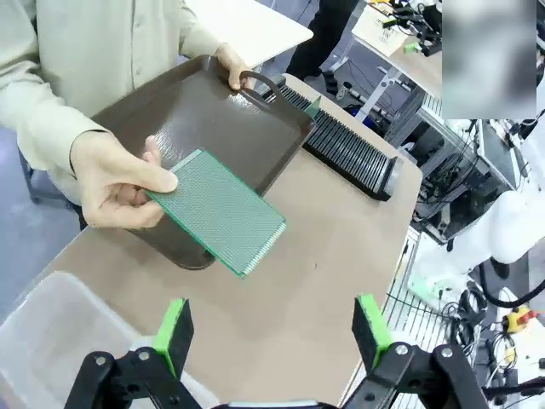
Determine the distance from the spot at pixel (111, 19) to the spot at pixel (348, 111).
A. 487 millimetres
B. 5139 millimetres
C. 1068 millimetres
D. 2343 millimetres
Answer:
D
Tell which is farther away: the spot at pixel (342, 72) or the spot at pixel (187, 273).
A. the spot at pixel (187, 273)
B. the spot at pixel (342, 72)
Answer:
B
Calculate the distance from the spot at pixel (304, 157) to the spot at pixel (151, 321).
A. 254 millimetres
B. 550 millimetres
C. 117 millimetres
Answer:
B
